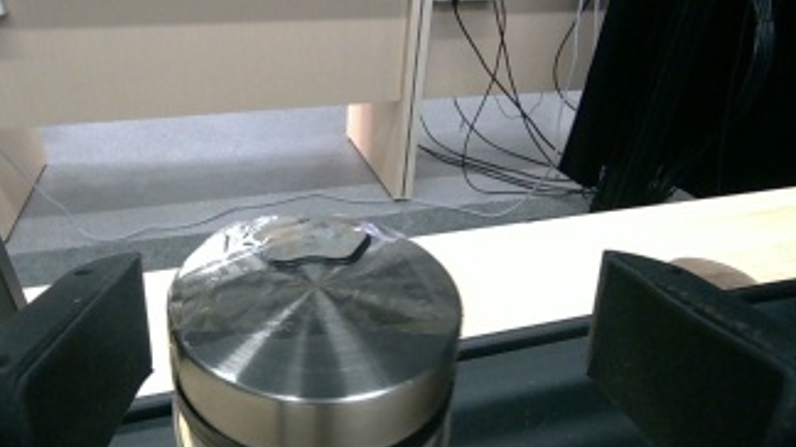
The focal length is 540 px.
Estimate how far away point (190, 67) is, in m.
1.364
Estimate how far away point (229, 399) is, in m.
0.082
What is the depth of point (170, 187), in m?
1.774
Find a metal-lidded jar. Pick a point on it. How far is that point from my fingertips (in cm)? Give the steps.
Where the fingertips would meet: pixel (371, 273), depth ≈ 11.4 cm
Metal-lidded jar: pixel (318, 349), depth ≈ 8.5 cm
Ahead = object depth − fingertip depth = 8.5 − 11.4 = -2.9 cm
Right of the fingertips ≈ -1.1 cm
Down from the fingertips ≈ 1.0 cm
Straight-line distance = √(ahead² + right² + down²) = √((-2.9)² + (-1.1)² + 1.0²) = 3.3 cm
